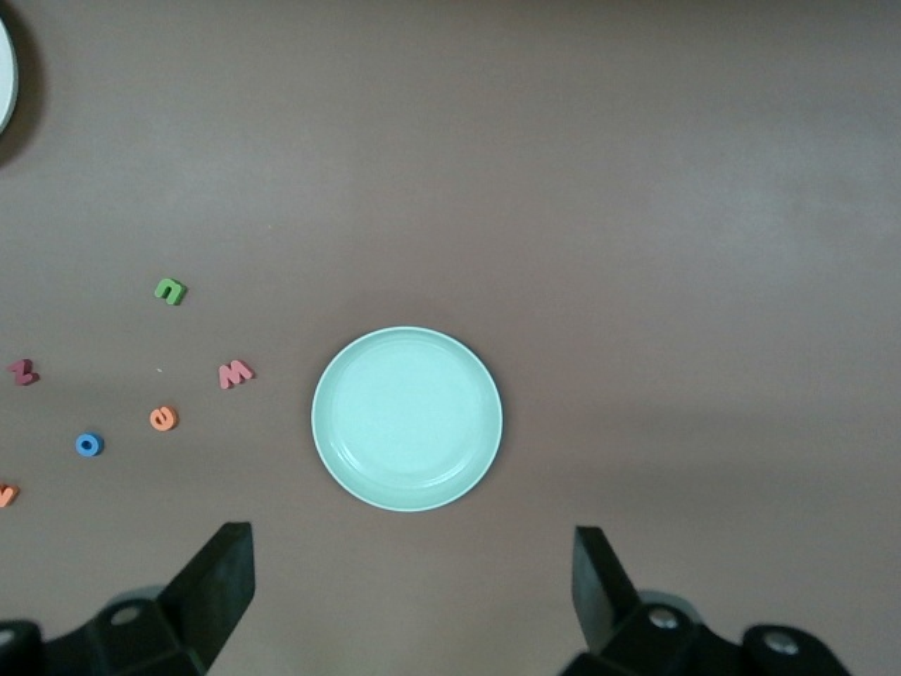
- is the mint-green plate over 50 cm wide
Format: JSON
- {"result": false}
